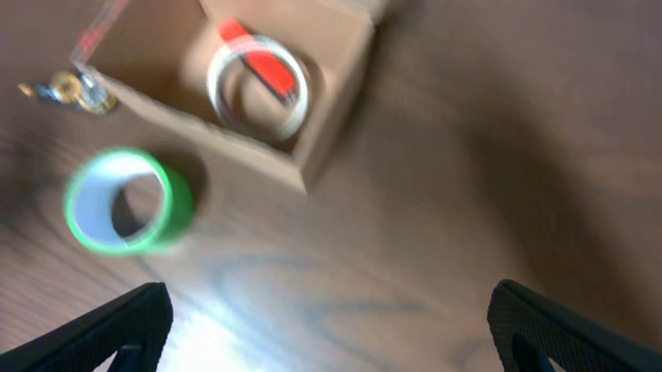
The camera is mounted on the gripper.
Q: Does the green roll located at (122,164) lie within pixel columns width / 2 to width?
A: no
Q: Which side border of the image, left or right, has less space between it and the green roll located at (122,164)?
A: left
